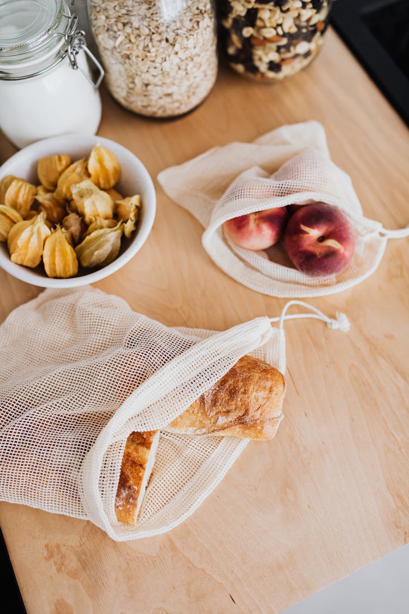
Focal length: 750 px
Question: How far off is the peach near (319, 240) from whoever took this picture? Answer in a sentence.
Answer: The camera is separated from the peach near (319, 240) by 72 centimeters.

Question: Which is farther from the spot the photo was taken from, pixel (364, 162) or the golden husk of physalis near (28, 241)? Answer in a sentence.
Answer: Checking pixel (364, 162) against the golden husk of physalis near (28, 241), the farther from the camera turns out to be pixel (364, 162).

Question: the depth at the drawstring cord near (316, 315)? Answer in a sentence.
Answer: The distance between the lens and the drawstring cord near (316, 315) is 73 centimeters.

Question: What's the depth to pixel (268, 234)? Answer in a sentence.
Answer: Looking through the camera, pixel (268, 234) is about 74 centimeters away.

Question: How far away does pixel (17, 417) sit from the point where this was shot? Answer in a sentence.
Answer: Pixel (17, 417) appears at a camera distance of 67 centimeters.

